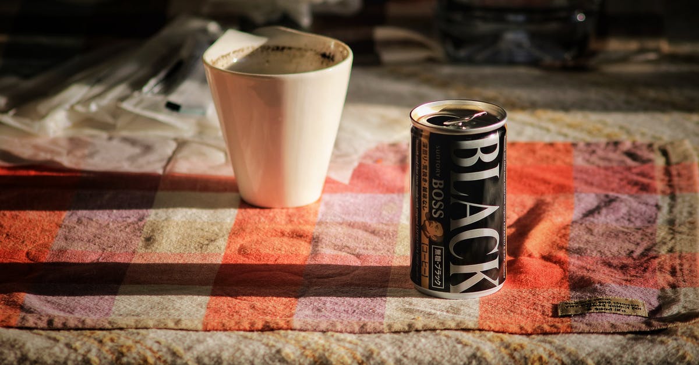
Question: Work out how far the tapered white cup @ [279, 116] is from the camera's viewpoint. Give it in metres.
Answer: It's about 0.645 metres away.

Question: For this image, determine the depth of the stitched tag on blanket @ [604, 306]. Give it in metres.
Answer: Somewhere near 0.571 metres.

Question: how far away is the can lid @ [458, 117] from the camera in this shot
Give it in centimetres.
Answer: That's 56.9 centimetres.

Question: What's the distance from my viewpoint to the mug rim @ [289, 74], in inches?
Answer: That's 25.3 inches.

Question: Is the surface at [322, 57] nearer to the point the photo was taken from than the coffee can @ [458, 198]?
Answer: No

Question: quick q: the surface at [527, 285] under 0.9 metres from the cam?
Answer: Yes

